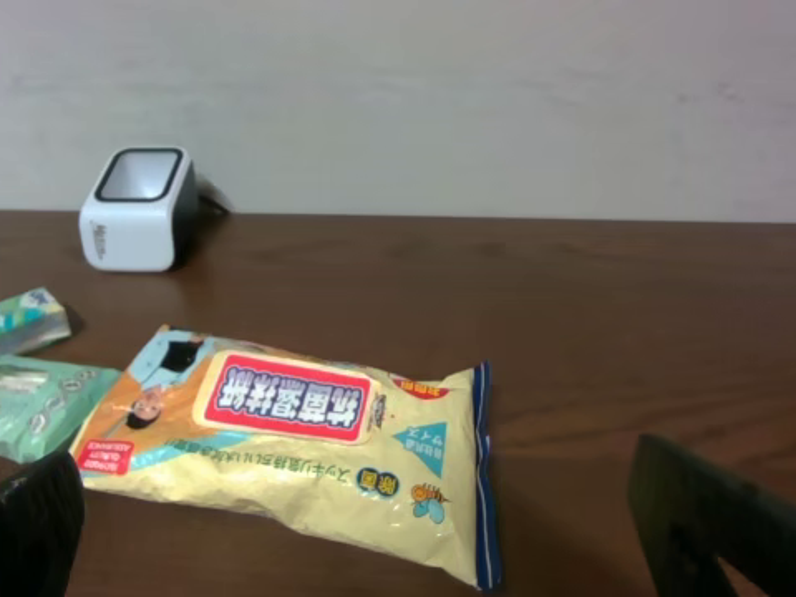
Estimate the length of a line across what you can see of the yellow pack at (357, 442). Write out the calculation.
Physical size ≈ 19.8 cm
Endpoints: (119, 382), (487, 476)
Size in pixels = sqrt((487 - 119)^2 + (476 - 382)^2) = 380 px
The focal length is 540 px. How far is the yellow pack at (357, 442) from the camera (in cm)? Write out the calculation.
Distance from the camera = focal length * physical size / size in pixels = 540 * 19.8 / 380 = 28.1 cm
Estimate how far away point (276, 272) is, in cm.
49.5
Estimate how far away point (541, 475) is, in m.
0.291
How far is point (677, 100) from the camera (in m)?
0.509
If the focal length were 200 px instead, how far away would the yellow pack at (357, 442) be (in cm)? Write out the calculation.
Distance from the camera = focal length * physical size / size in pixels = 200 * 19.8 / 380 = 10.4 cm
